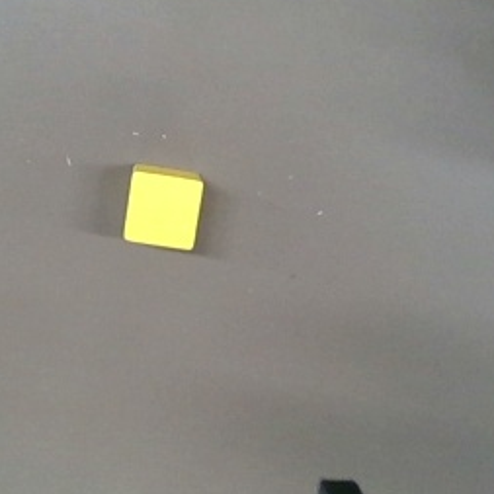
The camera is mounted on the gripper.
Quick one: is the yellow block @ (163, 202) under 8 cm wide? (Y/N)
Y.
